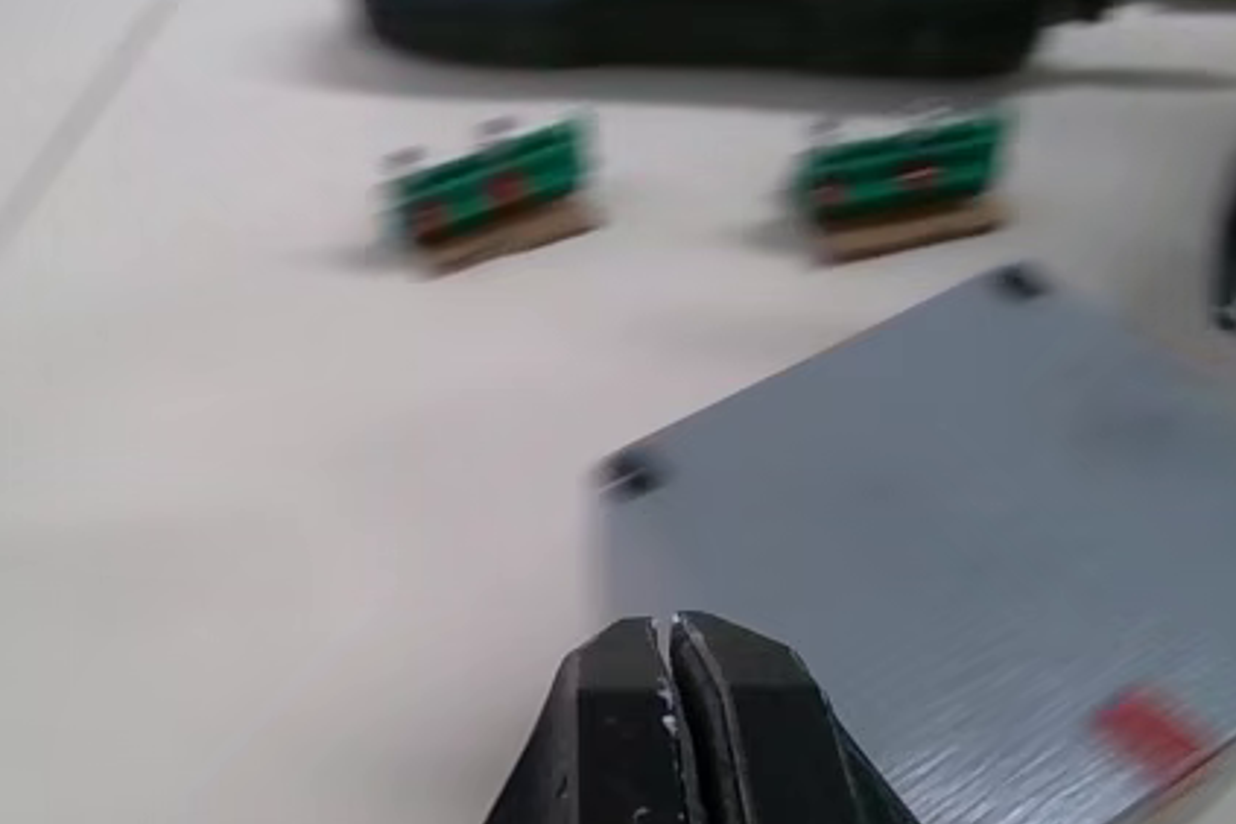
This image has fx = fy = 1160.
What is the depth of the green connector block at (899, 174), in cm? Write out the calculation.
True size ≈ 1.7 cm
Opposite edges: (892, 135), (907, 213)
Size in the image = √((907 − 892)² + (213 − 135)²) = 79 px
Depth = focal length × true size ÷ size in the image = 1160 × 1.7 ÷ 79 = 25.0 cm
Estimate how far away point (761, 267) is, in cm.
25.3
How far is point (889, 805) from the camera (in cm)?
6.9
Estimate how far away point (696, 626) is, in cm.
8.7
